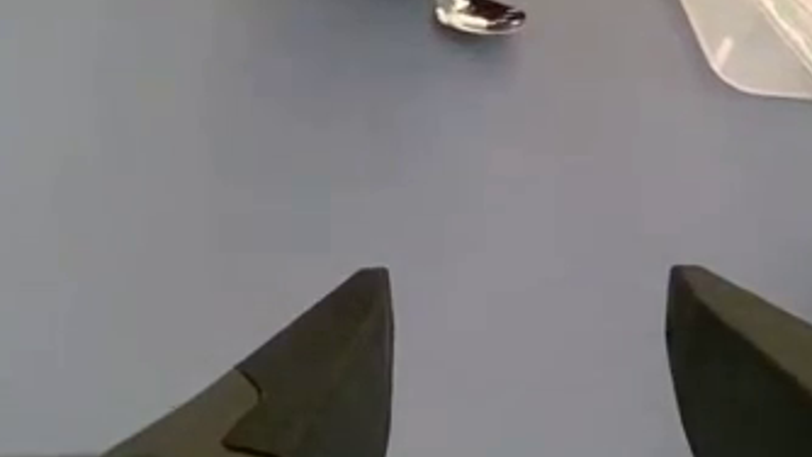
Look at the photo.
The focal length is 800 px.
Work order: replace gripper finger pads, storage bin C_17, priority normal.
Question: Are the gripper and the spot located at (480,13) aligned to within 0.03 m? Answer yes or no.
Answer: Yes.

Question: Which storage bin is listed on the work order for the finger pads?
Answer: The work order lists storage bin C_17.

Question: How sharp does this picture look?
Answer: Rather soft and blurry

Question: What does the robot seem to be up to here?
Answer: The open gripper is hovering over a mostly bare surface, perhaps about to reach for something.

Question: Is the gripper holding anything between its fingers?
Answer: No, there is nothing between the fingers.

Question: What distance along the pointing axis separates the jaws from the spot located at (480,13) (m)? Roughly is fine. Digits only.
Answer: 0.35

